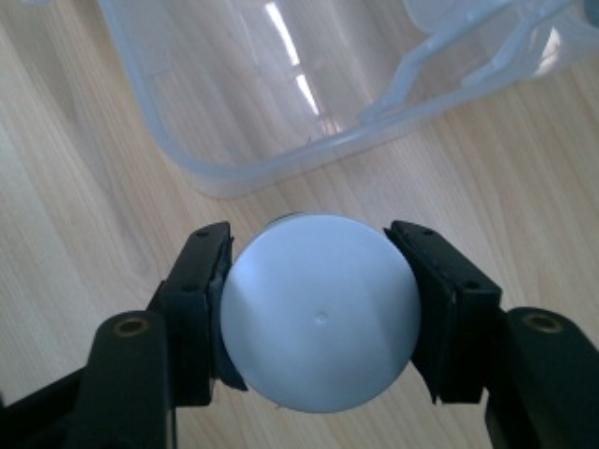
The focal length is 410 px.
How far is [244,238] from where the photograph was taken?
10.11 inches

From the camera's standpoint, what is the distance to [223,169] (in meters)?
0.26

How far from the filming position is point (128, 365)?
0.06 m

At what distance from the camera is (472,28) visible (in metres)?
0.30

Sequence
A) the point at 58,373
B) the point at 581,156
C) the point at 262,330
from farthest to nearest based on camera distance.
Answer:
the point at 581,156
the point at 58,373
the point at 262,330

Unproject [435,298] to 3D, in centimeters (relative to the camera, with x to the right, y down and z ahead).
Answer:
(2.4, 1.3, 7.5)

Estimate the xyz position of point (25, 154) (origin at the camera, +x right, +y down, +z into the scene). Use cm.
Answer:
(-16.6, -4.2, 23.5)

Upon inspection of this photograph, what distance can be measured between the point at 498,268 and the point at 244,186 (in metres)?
0.18

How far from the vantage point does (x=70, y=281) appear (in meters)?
0.23

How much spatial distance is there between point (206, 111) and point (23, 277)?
0.491ft

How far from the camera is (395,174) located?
280mm

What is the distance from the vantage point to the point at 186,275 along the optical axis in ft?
0.25

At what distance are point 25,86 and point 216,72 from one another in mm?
117

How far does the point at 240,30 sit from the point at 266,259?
236 mm

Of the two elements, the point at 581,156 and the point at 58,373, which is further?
the point at 581,156

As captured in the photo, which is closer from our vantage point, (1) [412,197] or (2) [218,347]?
(2) [218,347]

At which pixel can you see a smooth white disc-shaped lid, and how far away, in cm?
(321,311), 7.4 cm

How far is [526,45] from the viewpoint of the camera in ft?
1.01
